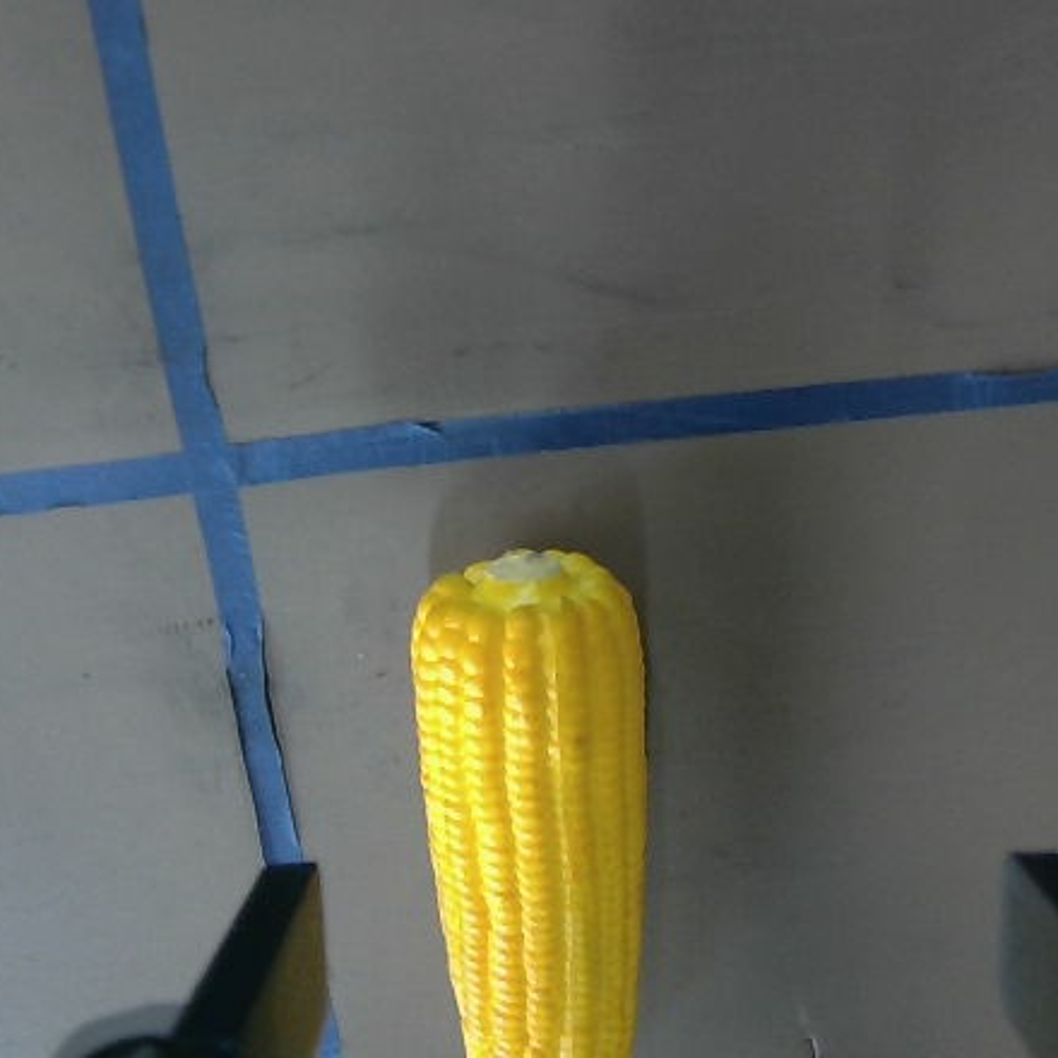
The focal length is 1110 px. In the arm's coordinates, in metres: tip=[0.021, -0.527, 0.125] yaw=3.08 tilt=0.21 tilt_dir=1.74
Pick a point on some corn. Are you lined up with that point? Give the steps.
Corn: at (525, 638)
Spot straight below the gripper: (609, 660)
Offset right in the picture: about -0.016 m
Offset up in the picture: about 0.007 m
Picture right, in the arm's axes = (cos(yaw), sin(yaw)) = (cos(3.08), sin(3.08)) = (-0.998, 0.062)
Picture up, in the arm's axes = (-sin(yaw), cos(yaw)) = (-0.062, -0.998)
Move = offset right * picture right + offset up * picture up = -0.016 * (-0.998, 0.062) + 0.007 * (-0.062, -0.998) = (0.016, -0.008) m
Target = tip + move = (0.021, -0.527) + (0.016, -0.008) = (0.037, -0.535) m
Length of the move = sqrt(0.016^2 + (-0.008)^2) = 0.018 m
Lined up (within 0.02 m)? 0.018 < 0.02, so yes
